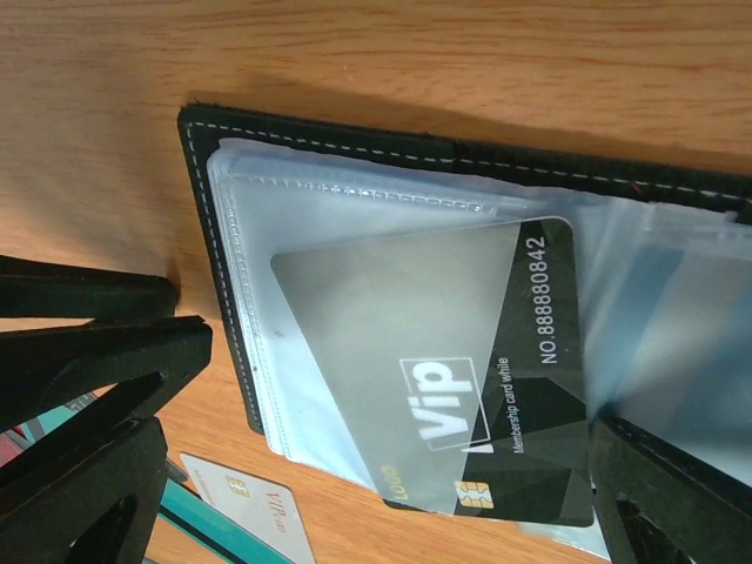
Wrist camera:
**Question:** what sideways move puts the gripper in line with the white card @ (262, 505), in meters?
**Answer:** left: 0.046 m

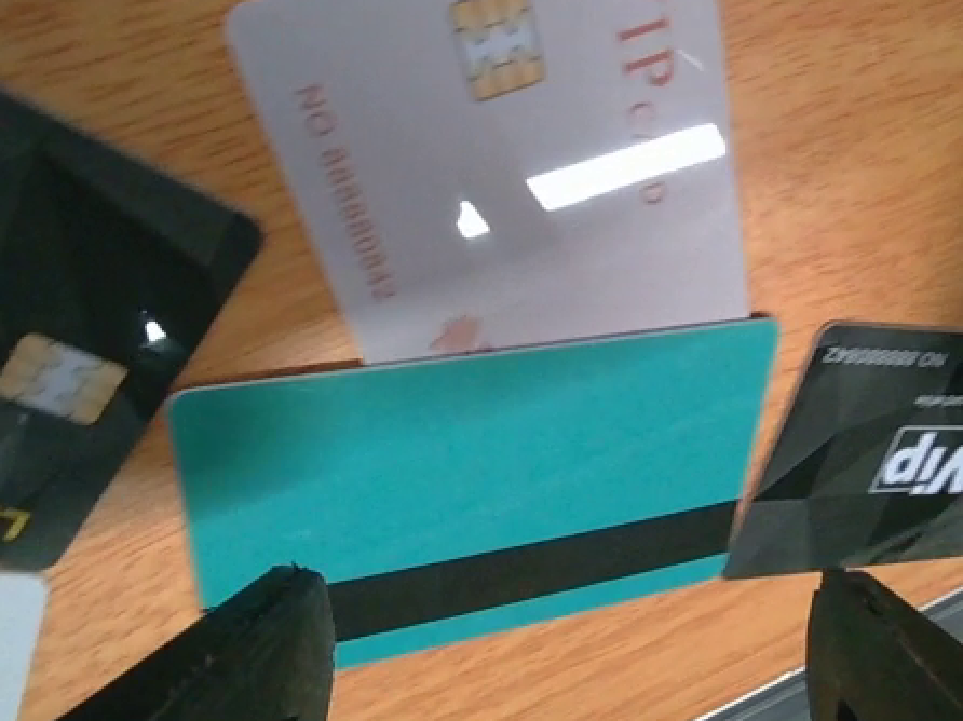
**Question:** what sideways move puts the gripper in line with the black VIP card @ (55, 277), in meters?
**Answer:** left: 0.054 m

